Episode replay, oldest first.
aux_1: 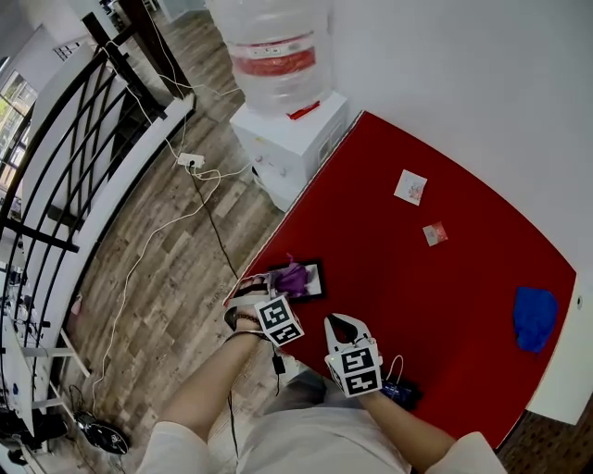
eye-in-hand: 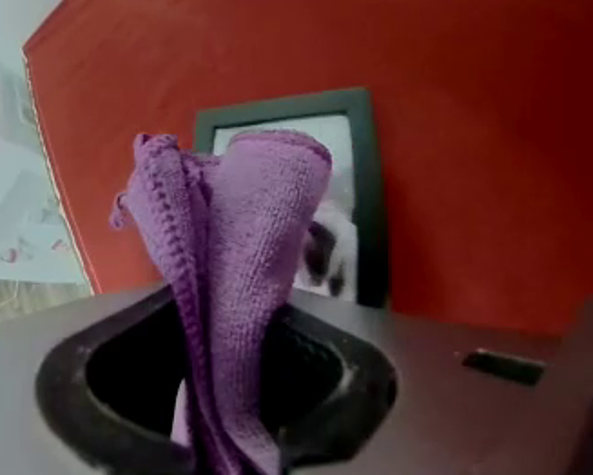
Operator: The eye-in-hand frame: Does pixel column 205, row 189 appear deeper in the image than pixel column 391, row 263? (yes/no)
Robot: no
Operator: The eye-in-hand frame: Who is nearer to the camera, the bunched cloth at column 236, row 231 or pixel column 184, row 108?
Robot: Looks like the bunched cloth at column 236, row 231.
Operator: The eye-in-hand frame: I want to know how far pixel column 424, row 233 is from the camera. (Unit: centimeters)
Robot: Around 14.5 centimetres.
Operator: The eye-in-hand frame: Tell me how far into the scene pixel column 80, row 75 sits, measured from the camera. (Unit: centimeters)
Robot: Around 21.4 centimetres.
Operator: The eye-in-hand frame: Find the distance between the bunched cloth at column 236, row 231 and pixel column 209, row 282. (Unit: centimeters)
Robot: Somewhere around 1.8 centimetres.
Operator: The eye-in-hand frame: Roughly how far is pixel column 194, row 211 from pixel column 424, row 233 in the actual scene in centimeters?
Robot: It comes to 11.5 centimetres.
